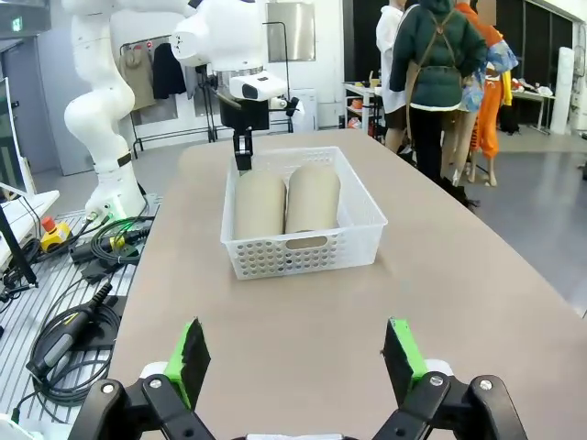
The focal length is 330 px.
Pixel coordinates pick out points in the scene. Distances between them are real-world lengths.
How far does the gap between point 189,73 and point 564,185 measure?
4398 millimetres

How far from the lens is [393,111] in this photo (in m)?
2.246

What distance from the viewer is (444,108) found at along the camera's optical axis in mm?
1732

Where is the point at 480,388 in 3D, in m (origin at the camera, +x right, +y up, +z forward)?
(0.055, -0.047, 0.082)

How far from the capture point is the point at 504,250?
0.466 metres

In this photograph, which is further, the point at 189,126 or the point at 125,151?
the point at 189,126

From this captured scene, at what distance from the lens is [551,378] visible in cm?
26.3

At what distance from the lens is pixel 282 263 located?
0.432 meters

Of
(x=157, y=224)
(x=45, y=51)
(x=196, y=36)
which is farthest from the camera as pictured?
(x=45, y=51)

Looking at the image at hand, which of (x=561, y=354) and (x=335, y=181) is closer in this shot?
(x=561, y=354)

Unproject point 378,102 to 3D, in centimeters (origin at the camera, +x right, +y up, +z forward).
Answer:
(75.2, 118.2, 282.2)

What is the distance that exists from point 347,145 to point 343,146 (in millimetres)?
11

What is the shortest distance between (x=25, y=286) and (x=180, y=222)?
400mm

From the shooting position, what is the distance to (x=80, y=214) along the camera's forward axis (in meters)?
0.960

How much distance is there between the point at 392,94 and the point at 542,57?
4.479 metres

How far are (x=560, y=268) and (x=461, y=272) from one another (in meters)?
1.936

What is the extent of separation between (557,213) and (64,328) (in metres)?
3.201

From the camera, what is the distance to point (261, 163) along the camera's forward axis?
0.631 m

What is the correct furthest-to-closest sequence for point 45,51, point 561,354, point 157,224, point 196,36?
1. point 45,51
2. point 157,224
3. point 196,36
4. point 561,354

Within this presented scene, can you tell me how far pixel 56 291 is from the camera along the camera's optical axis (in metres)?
0.637

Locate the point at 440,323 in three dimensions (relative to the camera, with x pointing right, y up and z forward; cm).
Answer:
(17.1, -10.8, 35.9)

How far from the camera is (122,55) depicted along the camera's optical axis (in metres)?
3.076

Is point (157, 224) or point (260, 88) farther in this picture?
point (157, 224)
